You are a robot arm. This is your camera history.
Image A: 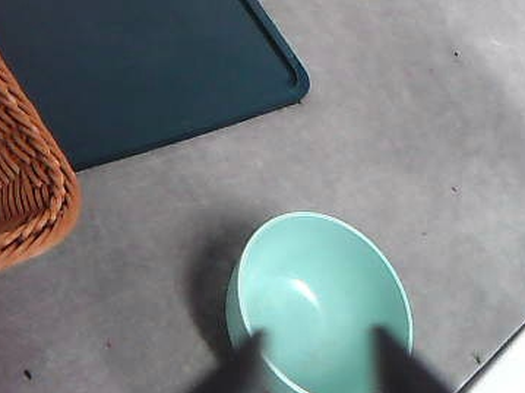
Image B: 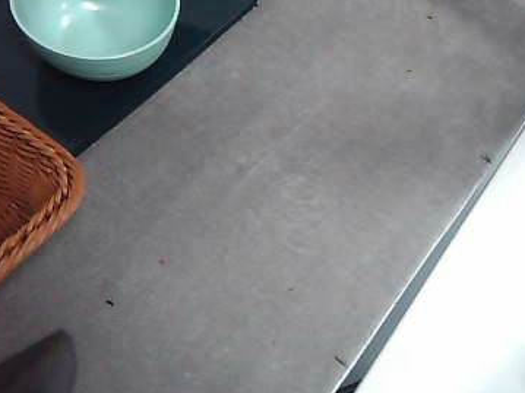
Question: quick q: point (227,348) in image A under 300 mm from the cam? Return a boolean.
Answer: False

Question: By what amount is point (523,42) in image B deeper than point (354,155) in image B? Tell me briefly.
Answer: 86 mm farther.

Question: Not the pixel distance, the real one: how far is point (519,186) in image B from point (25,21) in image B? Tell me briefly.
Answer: Looks like 408 mm.

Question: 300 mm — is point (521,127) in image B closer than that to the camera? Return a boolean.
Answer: False

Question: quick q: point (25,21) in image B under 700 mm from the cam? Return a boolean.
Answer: True

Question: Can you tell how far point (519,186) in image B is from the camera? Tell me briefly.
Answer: 536 mm.

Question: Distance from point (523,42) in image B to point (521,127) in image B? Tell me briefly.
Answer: roughly 104 mm

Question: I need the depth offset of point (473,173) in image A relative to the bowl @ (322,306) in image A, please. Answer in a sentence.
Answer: Point (473,173) in image A is 181 mm farther back.

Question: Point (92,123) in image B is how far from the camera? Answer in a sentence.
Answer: Its depth is about 520 mm.

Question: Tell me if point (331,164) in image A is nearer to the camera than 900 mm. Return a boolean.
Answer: True

